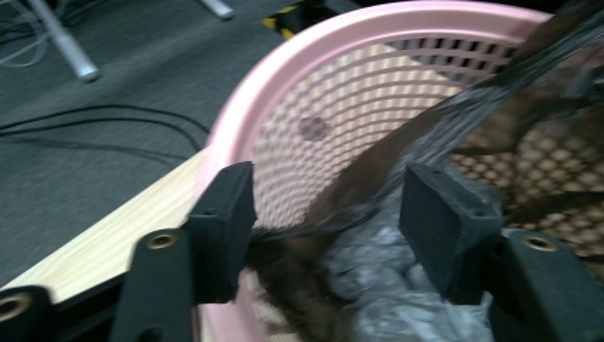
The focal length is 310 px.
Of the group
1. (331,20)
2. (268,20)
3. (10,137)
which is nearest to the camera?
(331,20)

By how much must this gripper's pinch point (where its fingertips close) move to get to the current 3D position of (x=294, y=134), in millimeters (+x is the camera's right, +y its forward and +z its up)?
(-15, 90, 31)

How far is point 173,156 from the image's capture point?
3.979 ft

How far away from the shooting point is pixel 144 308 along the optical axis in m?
0.052

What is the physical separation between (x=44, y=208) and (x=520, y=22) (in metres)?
1.381

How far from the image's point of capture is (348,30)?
192 mm

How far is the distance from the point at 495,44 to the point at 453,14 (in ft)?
0.123

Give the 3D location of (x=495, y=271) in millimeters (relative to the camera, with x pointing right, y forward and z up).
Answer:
(43, 69, -23)

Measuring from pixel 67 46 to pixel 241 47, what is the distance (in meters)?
0.815

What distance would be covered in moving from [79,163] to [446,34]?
1.358m

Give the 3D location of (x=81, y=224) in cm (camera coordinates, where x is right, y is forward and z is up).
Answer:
(-75.3, 105.0, -18.2)

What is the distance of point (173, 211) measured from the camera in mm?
393

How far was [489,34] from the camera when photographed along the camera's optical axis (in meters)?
0.206

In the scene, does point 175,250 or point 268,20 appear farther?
point 268,20

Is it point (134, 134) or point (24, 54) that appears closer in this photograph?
point (134, 134)

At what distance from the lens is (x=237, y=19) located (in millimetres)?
1685

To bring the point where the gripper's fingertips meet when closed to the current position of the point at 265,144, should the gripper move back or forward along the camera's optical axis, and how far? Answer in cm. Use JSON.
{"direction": "forward", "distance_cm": 6.2}

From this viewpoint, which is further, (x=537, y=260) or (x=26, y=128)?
(x=26, y=128)

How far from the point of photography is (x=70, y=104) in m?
1.323

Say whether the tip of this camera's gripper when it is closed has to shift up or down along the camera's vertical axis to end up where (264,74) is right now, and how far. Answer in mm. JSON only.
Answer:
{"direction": "up", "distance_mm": 58}

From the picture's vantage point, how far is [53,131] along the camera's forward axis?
4.088 feet

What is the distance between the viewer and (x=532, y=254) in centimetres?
6.2

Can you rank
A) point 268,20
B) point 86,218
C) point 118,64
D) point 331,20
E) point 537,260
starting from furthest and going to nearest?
point 268,20 > point 118,64 > point 86,218 > point 331,20 > point 537,260

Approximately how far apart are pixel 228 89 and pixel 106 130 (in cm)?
53.4

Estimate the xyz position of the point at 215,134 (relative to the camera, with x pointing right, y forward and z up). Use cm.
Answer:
(-3.9, 14.1, 1.7)

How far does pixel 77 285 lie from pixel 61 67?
153.6 cm

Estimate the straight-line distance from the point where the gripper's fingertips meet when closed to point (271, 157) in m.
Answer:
0.079
